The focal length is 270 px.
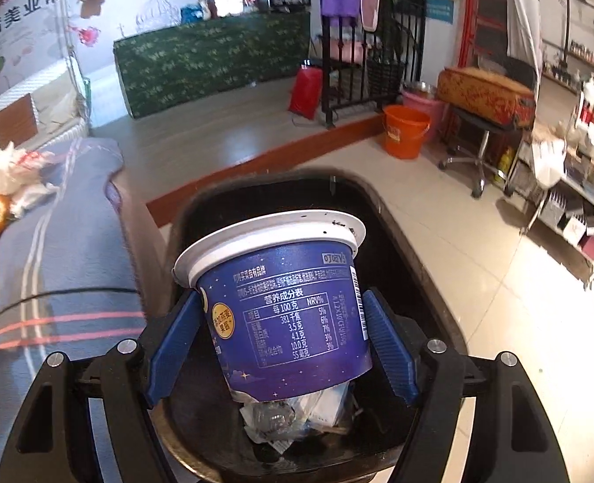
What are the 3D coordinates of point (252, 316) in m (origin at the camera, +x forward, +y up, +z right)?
(0.089, -0.025, -0.015)

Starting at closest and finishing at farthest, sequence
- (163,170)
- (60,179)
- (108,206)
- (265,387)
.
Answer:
(265,387), (108,206), (60,179), (163,170)

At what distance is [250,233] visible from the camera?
92mm

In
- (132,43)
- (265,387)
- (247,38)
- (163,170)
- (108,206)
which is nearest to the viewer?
(265,387)

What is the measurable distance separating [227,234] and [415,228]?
3.603ft

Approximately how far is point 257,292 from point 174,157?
1406 millimetres

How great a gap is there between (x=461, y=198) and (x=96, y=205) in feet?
4.72

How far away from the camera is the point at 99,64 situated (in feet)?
5.04

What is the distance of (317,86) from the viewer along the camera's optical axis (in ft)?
4.53

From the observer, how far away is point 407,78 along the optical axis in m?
1.71

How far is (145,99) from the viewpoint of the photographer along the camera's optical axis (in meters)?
1.74

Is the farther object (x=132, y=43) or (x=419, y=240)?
(x=132, y=43)

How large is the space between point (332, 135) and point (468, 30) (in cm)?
118.1

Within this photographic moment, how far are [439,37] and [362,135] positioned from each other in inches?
40.90

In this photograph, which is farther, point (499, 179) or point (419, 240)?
point (499, 179)

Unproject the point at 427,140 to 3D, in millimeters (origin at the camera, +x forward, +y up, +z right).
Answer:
(1598, 666, 893)

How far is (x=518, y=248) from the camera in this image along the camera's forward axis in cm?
94.6

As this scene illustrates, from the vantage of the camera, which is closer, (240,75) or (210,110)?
(210,110)

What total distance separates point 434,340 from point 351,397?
11.77 inches

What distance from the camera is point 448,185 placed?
4.155 ft

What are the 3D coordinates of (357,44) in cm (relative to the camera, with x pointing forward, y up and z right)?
(120.7, 109.2, 35.4)

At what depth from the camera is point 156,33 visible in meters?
1.44

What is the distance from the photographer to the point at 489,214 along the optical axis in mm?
1105
